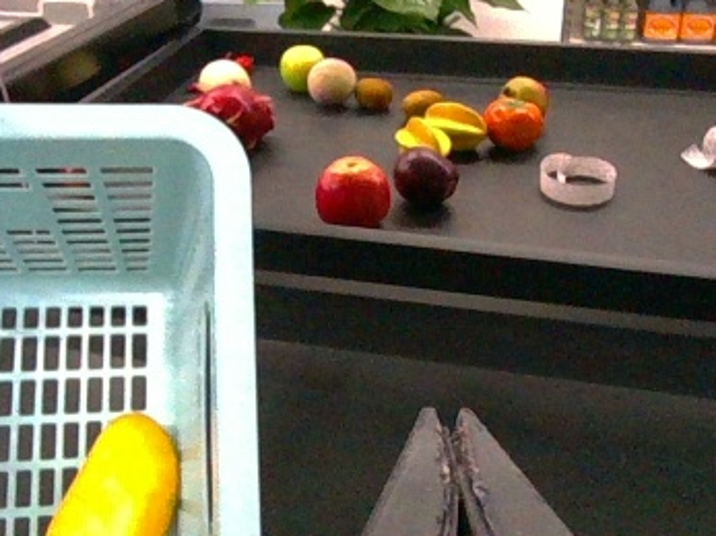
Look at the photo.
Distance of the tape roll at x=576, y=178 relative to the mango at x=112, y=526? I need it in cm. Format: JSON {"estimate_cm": 82.5}
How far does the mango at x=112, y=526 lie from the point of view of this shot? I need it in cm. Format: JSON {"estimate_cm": 45.3}
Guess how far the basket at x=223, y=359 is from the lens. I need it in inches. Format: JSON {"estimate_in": 14.1}
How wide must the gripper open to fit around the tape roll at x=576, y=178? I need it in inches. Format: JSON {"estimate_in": 3.9}
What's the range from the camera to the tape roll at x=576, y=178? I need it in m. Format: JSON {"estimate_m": 1.112}
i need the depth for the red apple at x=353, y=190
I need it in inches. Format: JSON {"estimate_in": 39.4}
